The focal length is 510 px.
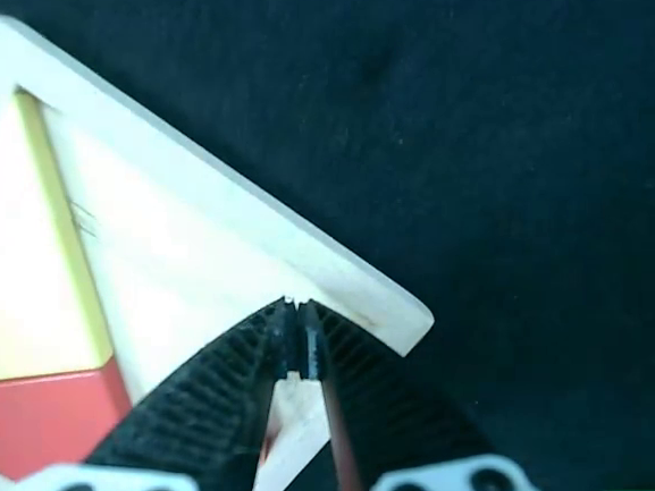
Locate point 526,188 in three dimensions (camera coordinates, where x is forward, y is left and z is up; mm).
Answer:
(131, -50, 14)

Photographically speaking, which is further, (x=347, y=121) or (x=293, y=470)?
(x=293, y=470)

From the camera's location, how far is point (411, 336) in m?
0.14

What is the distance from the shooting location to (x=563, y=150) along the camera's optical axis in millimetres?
129

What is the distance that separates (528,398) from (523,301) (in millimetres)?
31

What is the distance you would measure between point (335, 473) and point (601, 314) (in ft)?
0.29

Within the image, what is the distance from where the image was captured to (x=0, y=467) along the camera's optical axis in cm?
14.8

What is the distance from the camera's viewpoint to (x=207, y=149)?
0.13 metres

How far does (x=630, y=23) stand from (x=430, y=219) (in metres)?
0.06

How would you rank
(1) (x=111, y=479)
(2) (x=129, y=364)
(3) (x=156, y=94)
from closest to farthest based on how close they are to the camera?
(1) (x=111, y=479) → (3) (x=156, y=94) → (2) (x=129, y=364)

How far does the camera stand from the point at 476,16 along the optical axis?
11.9cm

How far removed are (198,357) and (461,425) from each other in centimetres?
5.3

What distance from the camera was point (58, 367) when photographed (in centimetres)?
13.9

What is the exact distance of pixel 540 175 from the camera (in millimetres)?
130

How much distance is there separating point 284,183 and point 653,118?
0.09m

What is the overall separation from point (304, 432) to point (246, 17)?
0.11 meters

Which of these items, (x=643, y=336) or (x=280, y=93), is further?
(x=643, y=336)

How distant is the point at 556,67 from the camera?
0.12 meters

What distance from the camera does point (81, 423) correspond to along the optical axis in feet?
0.47

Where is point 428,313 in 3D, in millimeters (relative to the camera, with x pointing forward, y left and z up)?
(139, -27, -18)

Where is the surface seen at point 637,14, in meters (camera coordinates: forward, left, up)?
(0.119, -0.071, 0.053)

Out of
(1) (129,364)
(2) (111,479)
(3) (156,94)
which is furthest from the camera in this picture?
(1) (129,364)
